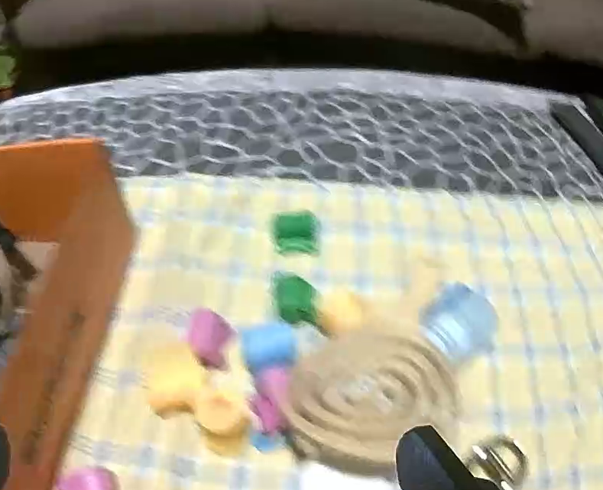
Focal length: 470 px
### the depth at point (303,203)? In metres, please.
0.370

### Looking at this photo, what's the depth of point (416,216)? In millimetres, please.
362

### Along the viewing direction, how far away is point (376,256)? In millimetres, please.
333

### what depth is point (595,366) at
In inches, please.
10.7

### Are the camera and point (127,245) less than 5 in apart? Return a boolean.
False

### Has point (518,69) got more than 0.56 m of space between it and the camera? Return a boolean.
True

